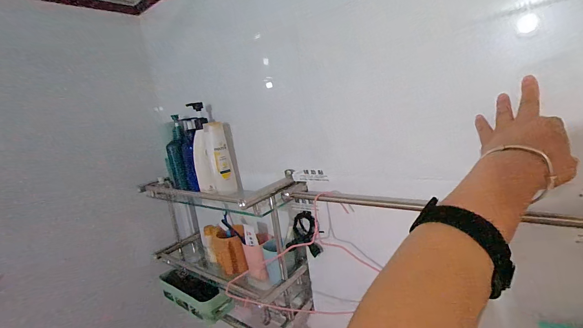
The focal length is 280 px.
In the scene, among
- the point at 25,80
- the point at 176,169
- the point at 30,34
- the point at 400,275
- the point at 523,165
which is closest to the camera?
the point at 400,275

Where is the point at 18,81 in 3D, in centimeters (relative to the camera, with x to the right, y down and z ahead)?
(-46.6, -14.1, 48.0)

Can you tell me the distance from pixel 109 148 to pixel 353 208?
557 millimetres

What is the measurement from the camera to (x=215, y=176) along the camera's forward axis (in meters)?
0.712

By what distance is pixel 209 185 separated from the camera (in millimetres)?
730

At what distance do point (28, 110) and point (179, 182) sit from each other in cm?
37.7

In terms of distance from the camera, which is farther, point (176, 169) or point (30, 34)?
point (176, 169)

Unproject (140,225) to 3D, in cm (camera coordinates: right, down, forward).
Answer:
(-39.3, 16.1, 73.3)

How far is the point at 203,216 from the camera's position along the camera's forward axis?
0.971 meters

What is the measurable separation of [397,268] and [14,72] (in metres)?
0.669

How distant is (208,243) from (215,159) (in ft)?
0.875

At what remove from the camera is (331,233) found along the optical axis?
0.612 m

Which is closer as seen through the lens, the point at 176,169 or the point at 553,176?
the point at 553,176

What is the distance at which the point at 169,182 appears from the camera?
0.838 metres

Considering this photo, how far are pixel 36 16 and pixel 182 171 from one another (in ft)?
1.492

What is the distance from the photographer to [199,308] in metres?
0.758

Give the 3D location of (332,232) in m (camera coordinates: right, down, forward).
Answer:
(0.089, 0.147, 0.605)

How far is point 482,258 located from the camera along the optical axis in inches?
7.97

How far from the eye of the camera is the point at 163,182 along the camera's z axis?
81.6 cm

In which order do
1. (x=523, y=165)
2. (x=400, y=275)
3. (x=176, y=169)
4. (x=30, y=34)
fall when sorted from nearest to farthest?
(x=400, y=275) < (x=523, y=165) < (x=30, y=34) < (x=176, y=169)

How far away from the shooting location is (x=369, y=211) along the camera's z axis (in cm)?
55.2

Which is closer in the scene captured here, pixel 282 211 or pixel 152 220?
pixel 282 211

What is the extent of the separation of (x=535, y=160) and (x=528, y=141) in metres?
0.037
